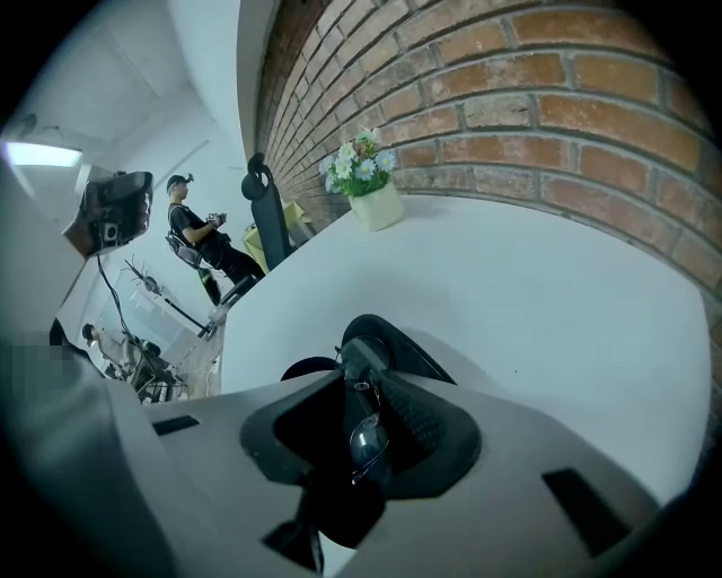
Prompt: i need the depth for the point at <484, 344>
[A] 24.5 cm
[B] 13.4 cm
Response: B

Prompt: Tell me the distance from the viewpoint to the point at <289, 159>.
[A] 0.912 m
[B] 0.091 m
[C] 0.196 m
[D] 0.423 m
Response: A

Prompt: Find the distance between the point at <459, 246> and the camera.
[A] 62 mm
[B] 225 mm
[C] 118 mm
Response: B

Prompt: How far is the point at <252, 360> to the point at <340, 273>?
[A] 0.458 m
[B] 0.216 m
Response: B

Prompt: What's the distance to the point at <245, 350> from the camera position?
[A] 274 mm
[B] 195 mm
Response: A

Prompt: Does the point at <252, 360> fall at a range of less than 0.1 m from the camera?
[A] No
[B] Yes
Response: A

